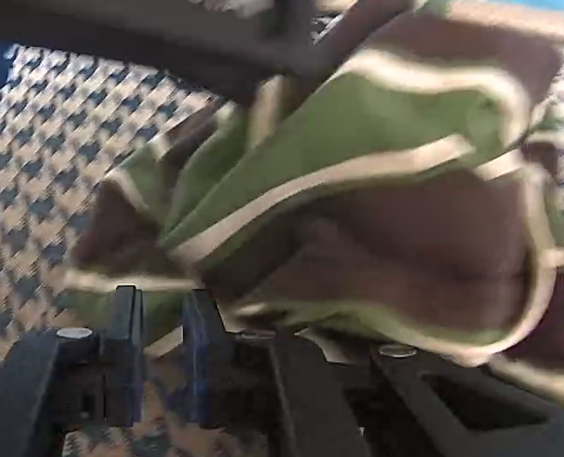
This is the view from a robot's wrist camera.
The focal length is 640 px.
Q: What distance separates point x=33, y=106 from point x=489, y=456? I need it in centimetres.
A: 36.5
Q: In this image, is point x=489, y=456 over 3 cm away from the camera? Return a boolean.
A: true
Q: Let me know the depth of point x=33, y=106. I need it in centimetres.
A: 36.9
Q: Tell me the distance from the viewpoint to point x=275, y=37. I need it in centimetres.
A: 10.2
